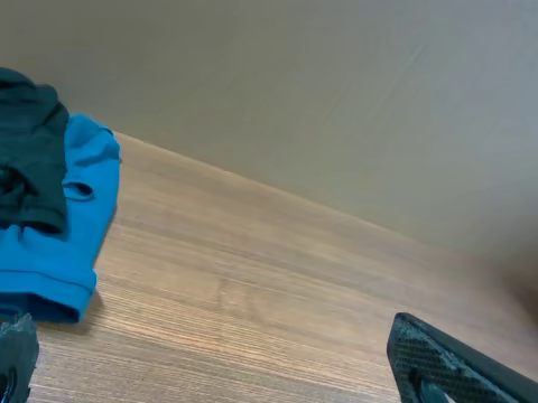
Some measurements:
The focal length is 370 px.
What distance is the brighter blue garment located at (27, 274) from the robot's fingertips? A rough figure will do.
22 centimetres

